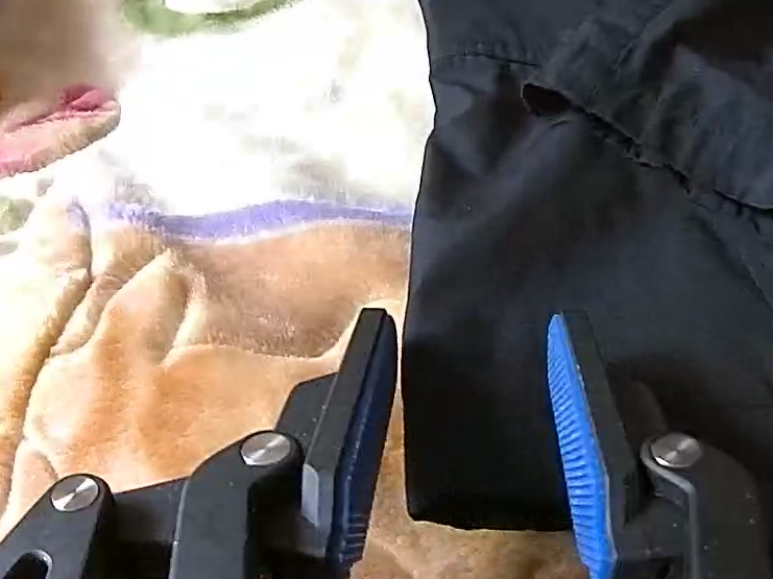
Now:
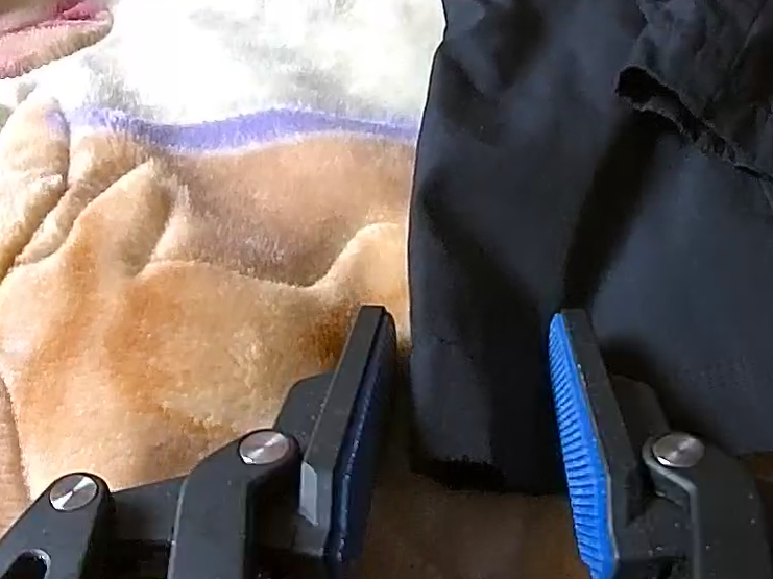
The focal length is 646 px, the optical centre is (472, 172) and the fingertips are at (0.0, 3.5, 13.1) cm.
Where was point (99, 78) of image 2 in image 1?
[113, 172]
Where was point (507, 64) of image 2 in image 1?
[492, 150]
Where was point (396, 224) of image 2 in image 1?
[397, 299]
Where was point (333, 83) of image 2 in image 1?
[332, 174]
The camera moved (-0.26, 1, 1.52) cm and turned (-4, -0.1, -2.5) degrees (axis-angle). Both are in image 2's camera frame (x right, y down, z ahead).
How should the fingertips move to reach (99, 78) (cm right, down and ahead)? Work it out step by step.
In image 1: (113, 172)
Lens distortion: too large to triangulate
Estimated depth ≈ 17.0 cm
Right of the camera ≈ -11.2 cm
Down from the camera ≈ -2.8 cm
Offset = (right, down, depth) - fingertips = (-11.2, -2.8, 17.0) - (0.0, 3.5, 13.1) = (-11.2, -6.3, 3.9) cm
Between the fingers? no
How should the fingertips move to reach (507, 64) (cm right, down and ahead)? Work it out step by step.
In image 1: (492, 150)
Lens distortion: small
Without the rotation = (492, 150) rotated by (4, 0.1, 2.5) degrees = (495, 106)
Parallax in y = 106 - 64 = 42 px
Pixels from centre = 106 - 172 = -66 px
Depth = (focal length · move down - pixels from centre · move ahead) / parallax = (646 · 1 - (-66) · 1.52) / 42 = (646 - (-100.32)) / 42 = 746.32 / 42 = 17.8 cm
Right of the camera = (x - centre x) · depth / focal length = (507 - 472) · 17.8 / 646 = 1.0 cm
Down from the camera = (y - centre y) · depth / focal length = (64 - 172) · 17.8 / 646 = -3.0 cm
Offset = (right, down, depth) - fingertips = (1.0, -3.0, 17.8) - (0.0, 3.5, 13.1) = (1.0, -6.5, 4.7) cm
Between the fingers? no
